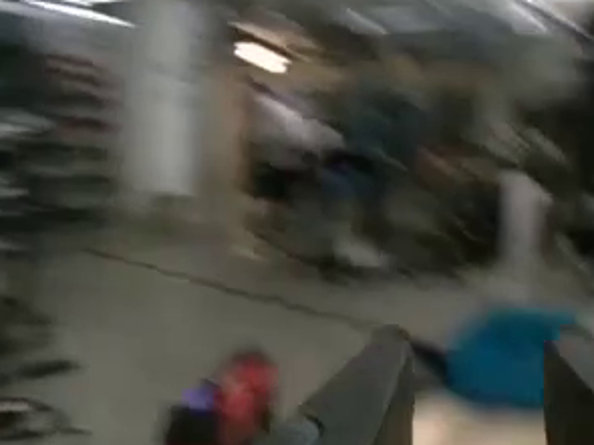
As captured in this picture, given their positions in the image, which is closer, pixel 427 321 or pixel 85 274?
pixel 427 321

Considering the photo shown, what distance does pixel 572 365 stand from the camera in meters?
0.08

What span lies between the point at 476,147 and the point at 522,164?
0.36 metres

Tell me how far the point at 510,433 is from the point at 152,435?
2.06 meters

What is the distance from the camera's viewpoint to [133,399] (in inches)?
108.75

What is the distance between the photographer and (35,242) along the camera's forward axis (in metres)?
3.56

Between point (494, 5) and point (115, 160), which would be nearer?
point (494, 5)

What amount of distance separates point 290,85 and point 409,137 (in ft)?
3.08

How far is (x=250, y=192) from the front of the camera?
5027 mm

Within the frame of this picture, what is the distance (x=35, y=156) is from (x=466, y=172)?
9.192 ft

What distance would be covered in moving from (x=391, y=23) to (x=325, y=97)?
716mm

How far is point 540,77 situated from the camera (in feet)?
14.86

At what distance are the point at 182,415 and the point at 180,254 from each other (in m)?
3.62

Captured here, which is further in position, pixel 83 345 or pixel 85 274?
pixel 85 274

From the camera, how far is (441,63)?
4.65 metres

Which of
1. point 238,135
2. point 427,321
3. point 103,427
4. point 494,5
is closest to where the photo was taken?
point 103,427

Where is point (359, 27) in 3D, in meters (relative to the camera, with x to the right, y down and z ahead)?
(0.460, -1.402, 4.720)

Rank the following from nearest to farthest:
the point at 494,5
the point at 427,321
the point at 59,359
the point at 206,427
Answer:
the point at 206,427 < the point at 59,359 < the point at 427,321 < the point at 494,5

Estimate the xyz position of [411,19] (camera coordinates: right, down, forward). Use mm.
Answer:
(830, -1461, 4651)

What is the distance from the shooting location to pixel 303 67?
4.82m

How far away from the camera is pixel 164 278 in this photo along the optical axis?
15.571ft

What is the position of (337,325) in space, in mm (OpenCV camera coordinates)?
(240, 588, 3748)

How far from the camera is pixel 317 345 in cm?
338.9
